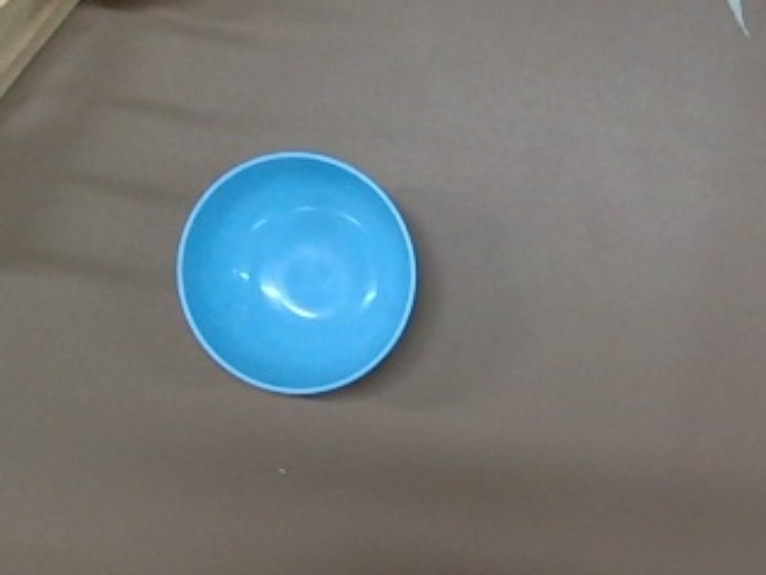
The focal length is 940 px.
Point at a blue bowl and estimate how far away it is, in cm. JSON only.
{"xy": [296, 269], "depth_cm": 56.0}
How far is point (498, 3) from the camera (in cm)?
55.7
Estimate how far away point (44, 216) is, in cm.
57.5
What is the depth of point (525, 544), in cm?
58.6
